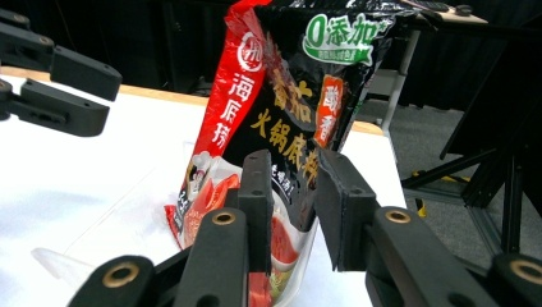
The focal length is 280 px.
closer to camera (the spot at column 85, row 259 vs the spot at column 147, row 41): the spot at column 85, row 259
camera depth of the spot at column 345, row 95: 0.119 m
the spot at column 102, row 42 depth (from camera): 1.628 m
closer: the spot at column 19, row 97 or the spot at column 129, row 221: the spot at column 19, row 97
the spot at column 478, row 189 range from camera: 1.231 m
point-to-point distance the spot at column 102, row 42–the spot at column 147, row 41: 0.299 m
